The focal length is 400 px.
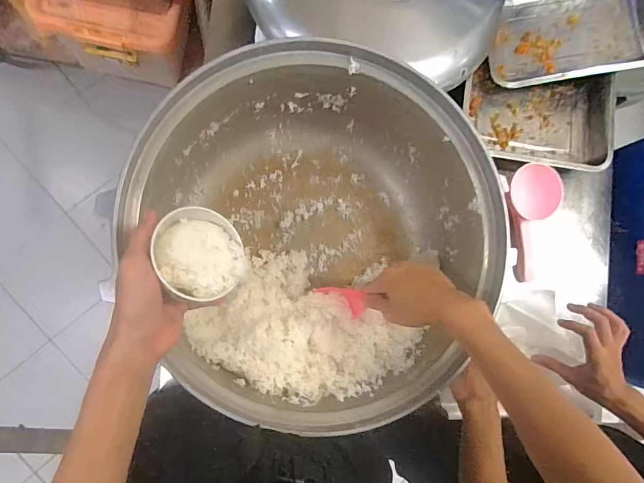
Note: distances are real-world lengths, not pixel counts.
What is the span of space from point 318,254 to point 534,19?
0.602 meters

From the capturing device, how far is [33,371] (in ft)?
4.320

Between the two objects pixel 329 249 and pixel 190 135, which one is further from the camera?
pixel 329 249

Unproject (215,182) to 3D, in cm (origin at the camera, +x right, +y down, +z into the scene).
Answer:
(-17.0, -9.2, 64.0)

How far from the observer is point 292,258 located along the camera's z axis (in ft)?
2.145

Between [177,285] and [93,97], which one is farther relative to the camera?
[93,97]

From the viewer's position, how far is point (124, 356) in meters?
0.340

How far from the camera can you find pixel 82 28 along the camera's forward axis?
1.070 meters

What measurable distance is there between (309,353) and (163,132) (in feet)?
1.127

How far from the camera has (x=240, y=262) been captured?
0.408m

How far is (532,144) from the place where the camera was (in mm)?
798

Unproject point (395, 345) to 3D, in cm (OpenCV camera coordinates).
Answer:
(10.6, 15.1, 58.1)

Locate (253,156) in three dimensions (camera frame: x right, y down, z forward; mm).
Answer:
(-113, -137, 663)

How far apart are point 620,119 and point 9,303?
2.481 m

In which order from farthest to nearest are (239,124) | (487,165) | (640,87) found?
(640,87)
(239,124)
(487,165)

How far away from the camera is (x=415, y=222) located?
69.7 centimetres

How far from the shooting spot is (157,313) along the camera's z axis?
0.358 m

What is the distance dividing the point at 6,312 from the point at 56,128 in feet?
2.130

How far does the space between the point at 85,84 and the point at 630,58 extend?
1.454 metres

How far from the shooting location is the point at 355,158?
0.686 meters

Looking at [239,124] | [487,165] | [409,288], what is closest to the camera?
[409,288]

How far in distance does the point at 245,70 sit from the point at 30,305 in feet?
4.289
